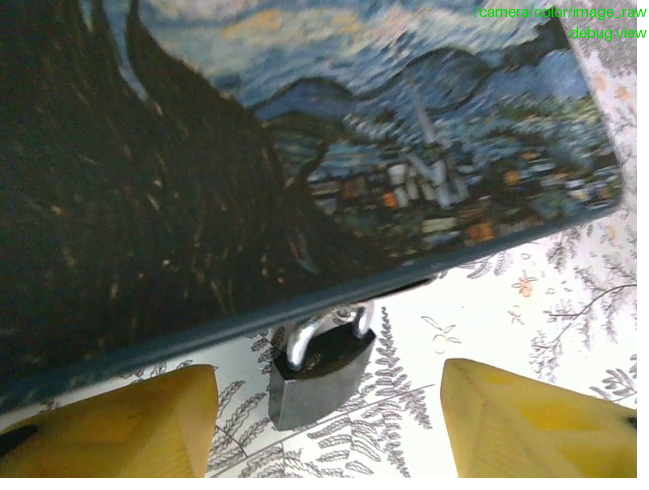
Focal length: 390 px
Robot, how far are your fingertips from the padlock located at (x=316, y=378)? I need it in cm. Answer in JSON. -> {"value_cm": 1.3}
